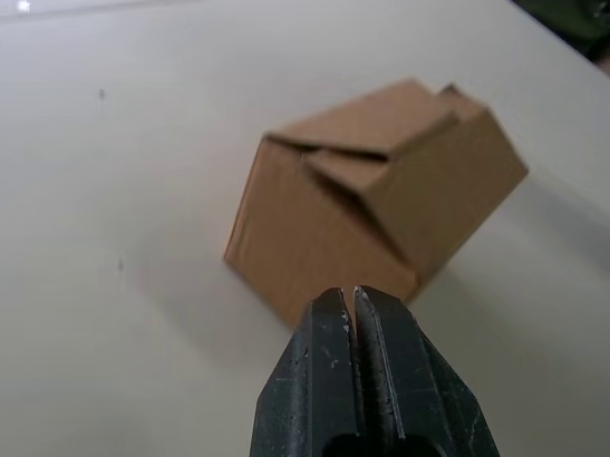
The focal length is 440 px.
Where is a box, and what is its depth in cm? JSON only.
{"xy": [366, 192], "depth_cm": 13.4}
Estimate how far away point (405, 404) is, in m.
0.060
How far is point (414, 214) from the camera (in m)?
0.142
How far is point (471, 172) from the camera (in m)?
0.172
